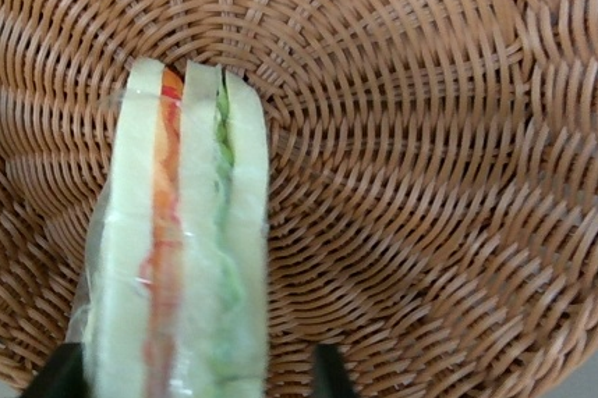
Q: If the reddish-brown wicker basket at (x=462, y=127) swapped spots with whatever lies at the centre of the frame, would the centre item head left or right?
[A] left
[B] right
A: B
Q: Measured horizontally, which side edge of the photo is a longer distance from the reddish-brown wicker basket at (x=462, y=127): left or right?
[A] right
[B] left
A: B
